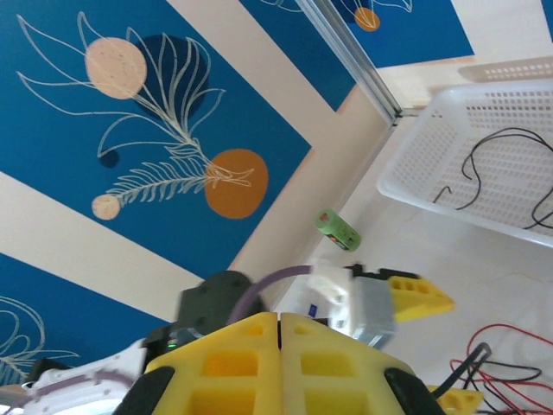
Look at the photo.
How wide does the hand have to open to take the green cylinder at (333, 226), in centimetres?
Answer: Probably around 4.7 centimetres.
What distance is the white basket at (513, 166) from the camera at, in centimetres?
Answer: Looks like 59.4 centimetres.
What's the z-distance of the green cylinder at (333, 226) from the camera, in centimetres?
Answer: 70.0 centimetres.
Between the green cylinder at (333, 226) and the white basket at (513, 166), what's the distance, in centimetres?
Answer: Around 34.0 centimetres, point to point.
